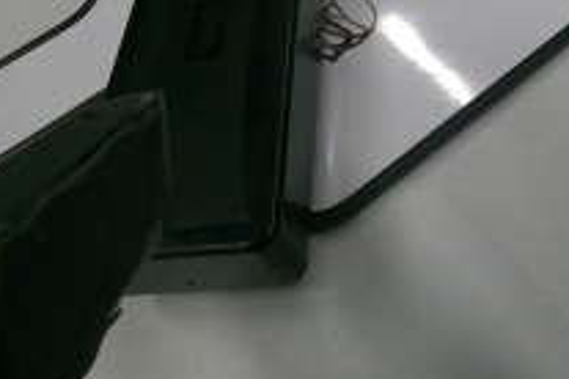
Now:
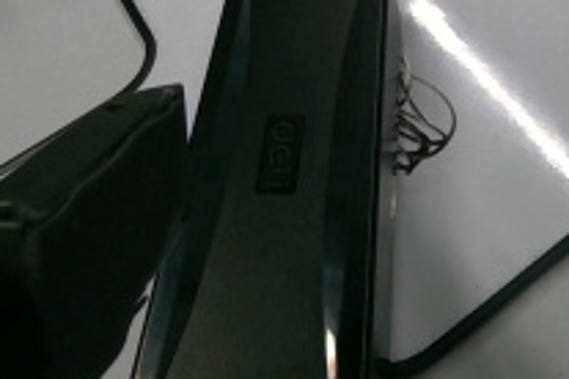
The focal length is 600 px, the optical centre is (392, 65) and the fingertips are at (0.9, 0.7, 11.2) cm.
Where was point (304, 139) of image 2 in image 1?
[229, 18]
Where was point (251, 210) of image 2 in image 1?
[180, 72]
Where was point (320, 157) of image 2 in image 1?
[242, 29]
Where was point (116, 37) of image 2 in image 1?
out of view
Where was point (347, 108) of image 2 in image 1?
out of view
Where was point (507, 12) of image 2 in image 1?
out of view
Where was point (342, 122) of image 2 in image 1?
[263, 0]
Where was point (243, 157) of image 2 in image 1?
[174, 35]
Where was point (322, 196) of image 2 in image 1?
[245, 60]
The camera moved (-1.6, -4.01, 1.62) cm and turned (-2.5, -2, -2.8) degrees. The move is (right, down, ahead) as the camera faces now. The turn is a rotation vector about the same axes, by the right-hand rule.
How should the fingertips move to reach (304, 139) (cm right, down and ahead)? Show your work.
Same point in image 1: (229, 18)
Lens distortion: small
Without the rotation = (229, 18) rotated by (2.5, 2, 2.8) degrees = (254, -15)
Parallax in y = -15 - 139 = -154 px
Pixels from centre = -15 - 65 = -80 px
Depth = (focal length * move down - pixels from centre * move ahead) / parallax = (600 * (-4.01) - (-80) * 1.62) / (-154) = (-2406 - (-129.6)) / (-154) = -2276.4 / (-154) = 14.8 cm
Right of the camera = (x - centre x) * depth / focal length = (304 - 392) * 14.8 / 600 = -2.2 cm
Down from the camera = (y - centre y) * depth / focal length = (139 - 65) * 14.8 / 600 = 1.8 cm
Offset = (right, down, depth) - fingertips = (-2.2, 1.8, 14.8) - (0.9, 0.7, 11.2) = (-3.1, 1.1, 3.6) cm
Would the fingertips close on that exact spot? no
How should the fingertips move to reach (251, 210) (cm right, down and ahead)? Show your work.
Same point in image 1: (180, 72)
Lens distortion: small
Without the rotation = (180, 72) rotated by (2.5, 2, 2.8) degrees = (204, 36)
Parallax in y = 36 - 210 = -174 px
Pixels from centre = 36 - 65 = -29 px
Depth = (focal length * move down - pixels from centre * move ahead) / parallax = (600 * (-4.01) - (-29) * 1.62) / (-174) = (-2406 - (-46.98)) / (-174) = -2359.02 / (-174) = 13.6 cm
Right of the camera = (x - centre x) * depth / focal length = (251 - 392) * 13.6 / 600 = -3.2 cm
Down from the camera = (y - centre y) * depth / focal length = (210 - 65) * 13.6 / 600 = 3.3 cm
Offset = (right, down, depth) - fingertips = (-3.2, 3.3, 13.6) - (0.9, 0.7, 11.2) = (-4.1, 2.6, 2.4) cm
Would the fingertips close on that exact spot? no
